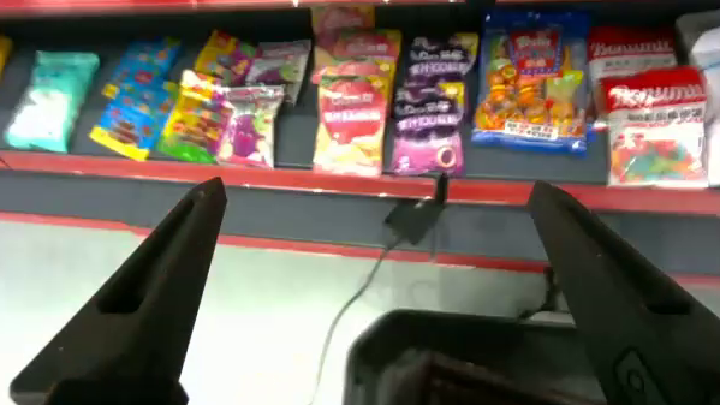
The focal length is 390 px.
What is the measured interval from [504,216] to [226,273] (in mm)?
837

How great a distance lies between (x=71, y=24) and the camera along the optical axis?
0.82 meters

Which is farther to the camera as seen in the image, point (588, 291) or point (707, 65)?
point (707, 65)

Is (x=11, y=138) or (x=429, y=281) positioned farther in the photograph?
(x=429, y=281)

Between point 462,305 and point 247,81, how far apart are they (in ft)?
2.57

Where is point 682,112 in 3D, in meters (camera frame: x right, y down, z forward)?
(0.442, -0.124, 0.553)

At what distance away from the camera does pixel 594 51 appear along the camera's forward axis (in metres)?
0.63

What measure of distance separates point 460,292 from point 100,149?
92.4cm

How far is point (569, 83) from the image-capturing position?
597 mm

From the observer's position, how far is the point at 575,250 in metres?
0.10

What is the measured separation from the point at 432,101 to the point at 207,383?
1.04m

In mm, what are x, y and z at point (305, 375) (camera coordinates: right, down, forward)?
(-157, 504, 1127)

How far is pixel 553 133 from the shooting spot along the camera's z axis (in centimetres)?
57.8

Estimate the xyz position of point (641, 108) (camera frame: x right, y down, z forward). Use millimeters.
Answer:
(396, -132, 565)

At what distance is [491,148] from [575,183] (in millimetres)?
131

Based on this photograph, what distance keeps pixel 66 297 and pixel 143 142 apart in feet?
3.11

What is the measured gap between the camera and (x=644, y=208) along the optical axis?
23.52 inches

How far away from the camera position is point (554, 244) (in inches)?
4.52

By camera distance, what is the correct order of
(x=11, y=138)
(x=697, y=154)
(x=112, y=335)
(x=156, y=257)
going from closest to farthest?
(x=112, y=335), (x=156, y=257), (x=697, y=154), (x=11, y=138)

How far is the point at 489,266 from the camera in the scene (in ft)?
3.35

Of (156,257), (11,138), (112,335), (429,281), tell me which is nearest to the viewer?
(112,335)

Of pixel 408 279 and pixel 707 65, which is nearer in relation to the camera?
pixel 707 65

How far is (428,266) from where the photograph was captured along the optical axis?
3.604ft
